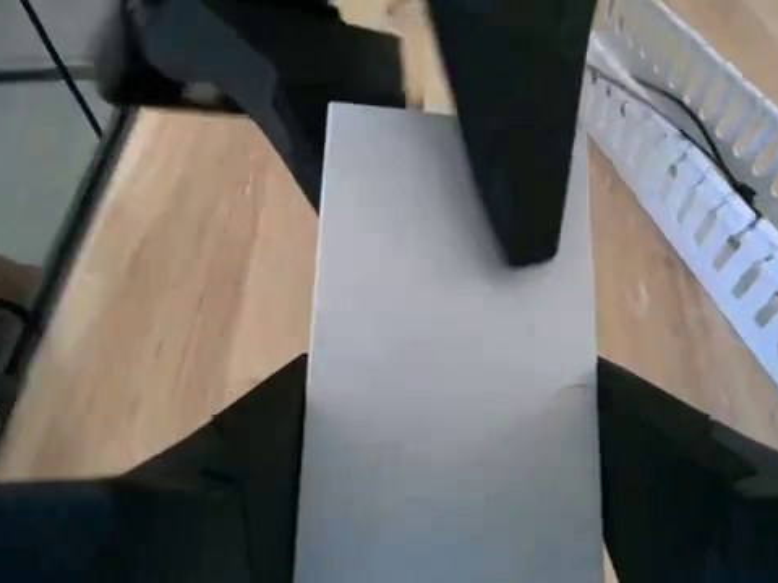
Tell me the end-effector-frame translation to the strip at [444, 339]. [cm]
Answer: left 0.4 centimeters / up 1.8 centimeters / back 1.6 centimeters
